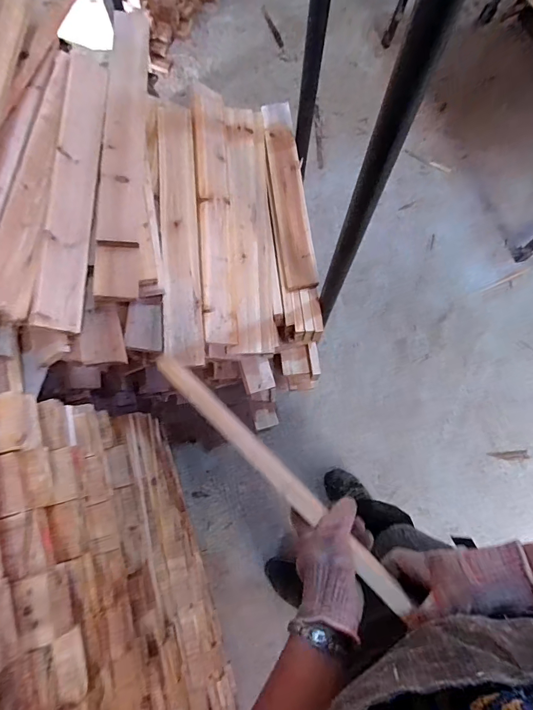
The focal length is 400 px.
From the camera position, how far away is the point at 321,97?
5.523 feet

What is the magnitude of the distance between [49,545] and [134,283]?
0.36 meters

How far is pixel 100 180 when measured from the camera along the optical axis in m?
0.62

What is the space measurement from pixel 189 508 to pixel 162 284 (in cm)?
82.6

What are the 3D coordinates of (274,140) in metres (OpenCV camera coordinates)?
(0.017, -0.460, 0.850)

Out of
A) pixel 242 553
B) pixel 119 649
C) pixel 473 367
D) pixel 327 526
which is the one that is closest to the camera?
pixel 327 526

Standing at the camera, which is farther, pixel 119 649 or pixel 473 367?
pixel 473 367

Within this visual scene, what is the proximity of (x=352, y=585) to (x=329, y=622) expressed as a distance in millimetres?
45

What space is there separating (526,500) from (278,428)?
809 mm

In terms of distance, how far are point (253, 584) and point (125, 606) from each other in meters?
0.77

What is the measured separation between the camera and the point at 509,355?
1382mm

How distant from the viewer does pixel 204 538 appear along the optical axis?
3.993ft

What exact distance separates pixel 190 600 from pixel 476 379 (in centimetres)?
111.3

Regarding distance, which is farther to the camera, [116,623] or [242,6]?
[242,6]

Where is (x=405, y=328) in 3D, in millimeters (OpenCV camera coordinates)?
(486, -92, 1385)

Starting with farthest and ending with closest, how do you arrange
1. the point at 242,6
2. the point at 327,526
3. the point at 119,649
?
the point at 242,6 → the point at 119,649 → the point at 327,526

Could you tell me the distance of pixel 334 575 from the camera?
0.40m

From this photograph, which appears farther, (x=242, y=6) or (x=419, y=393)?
(x=242, y=6)

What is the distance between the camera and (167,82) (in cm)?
165.0

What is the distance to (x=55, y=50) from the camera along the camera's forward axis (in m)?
0.66

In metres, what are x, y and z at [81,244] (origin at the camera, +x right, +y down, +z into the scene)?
(-0.275, -0.164, 0.590)

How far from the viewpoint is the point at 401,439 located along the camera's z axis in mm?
1299

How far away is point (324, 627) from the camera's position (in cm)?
38.8
